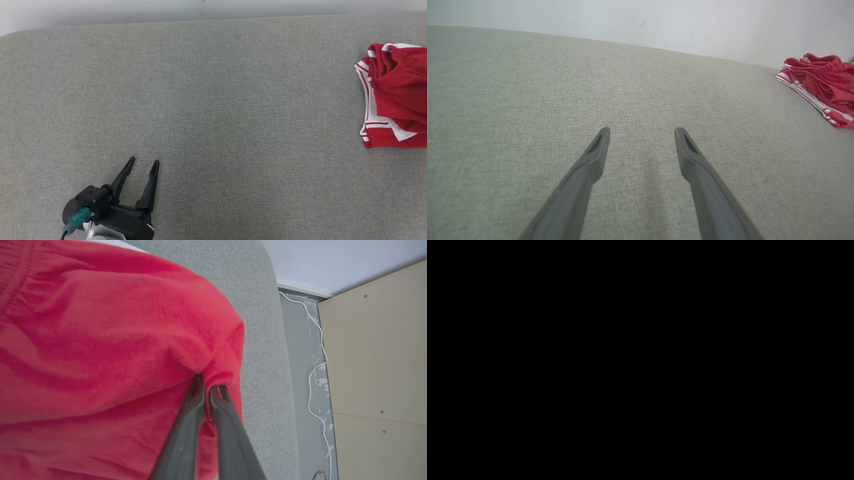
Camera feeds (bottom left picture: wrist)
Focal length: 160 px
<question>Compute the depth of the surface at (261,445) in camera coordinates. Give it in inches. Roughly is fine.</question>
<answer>8 in or so.</answer>
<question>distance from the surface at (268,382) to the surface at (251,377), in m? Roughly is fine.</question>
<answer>It's about 0.03 m.</answer>
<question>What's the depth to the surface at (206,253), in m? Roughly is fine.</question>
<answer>It's 0.22 m away.</answer>
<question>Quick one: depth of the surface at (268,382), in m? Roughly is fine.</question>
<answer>0.23 m.</answer>
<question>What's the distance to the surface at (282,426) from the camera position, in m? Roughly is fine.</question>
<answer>Looks like 0.24 m.</answer>
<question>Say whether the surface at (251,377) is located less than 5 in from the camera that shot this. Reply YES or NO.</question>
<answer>NO</answer>
